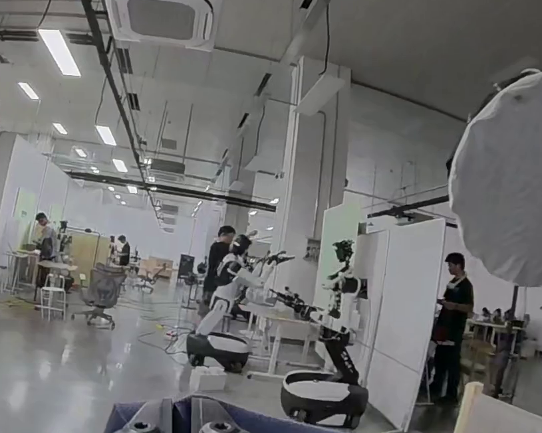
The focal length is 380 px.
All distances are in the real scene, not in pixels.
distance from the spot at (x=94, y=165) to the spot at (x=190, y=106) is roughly 253 cm
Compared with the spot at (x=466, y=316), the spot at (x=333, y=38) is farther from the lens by 206 cm.
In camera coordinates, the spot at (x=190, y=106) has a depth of 811 cm.
